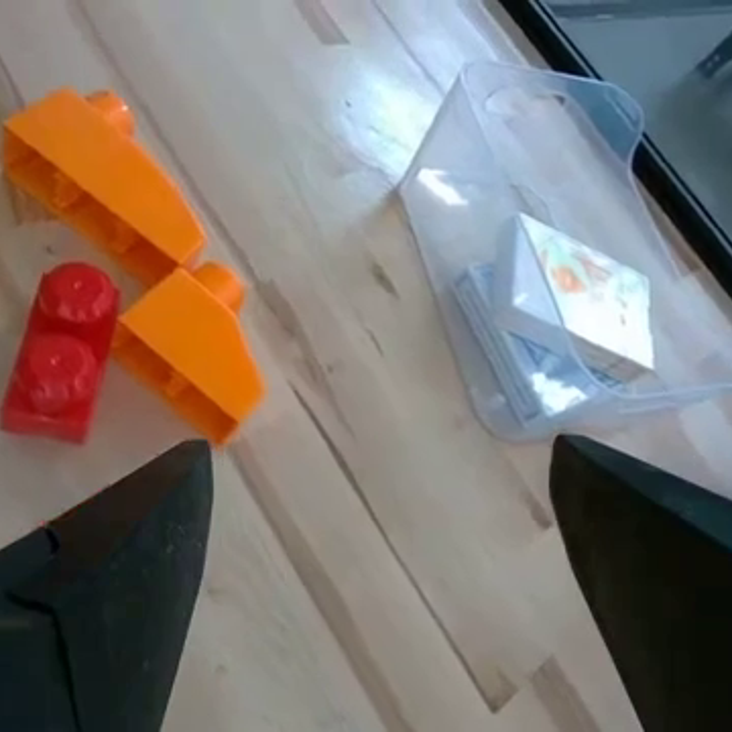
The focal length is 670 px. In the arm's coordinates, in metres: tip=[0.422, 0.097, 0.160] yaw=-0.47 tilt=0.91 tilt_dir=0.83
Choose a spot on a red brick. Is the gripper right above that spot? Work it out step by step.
Red brick: at (57, 356)
Spot straight below the gripper: (213, 616)
Gap right in the picture ≈ -0.069 m
Gap up in the picture ≈ 0.077 m
Picture right, in the arm's axes = (cos(yaw), sin(yaw)) = (cos(-0.47), sin(-0.47)) = (0.892, -0.453)
Picture up, in the arm's axes = (-sin(yaw), cos(yaw)) = (0.453, 0.892)
Move = gap right × picture right + gap up × picture up = -0.069 × (0.892, -0.453) + 0.077 × (0.453, 0.892) = (-0.027, 0.100) m
Target = tip + move = (0.422, 0.097) + (-0.027, 0.100) = (0.395, 0.197) m
Distance to move = √((-0.027)² + 0.100²) = 0.104 m
Lined up (within 0.02 m)? 0.104 ≥ 0.02, so no
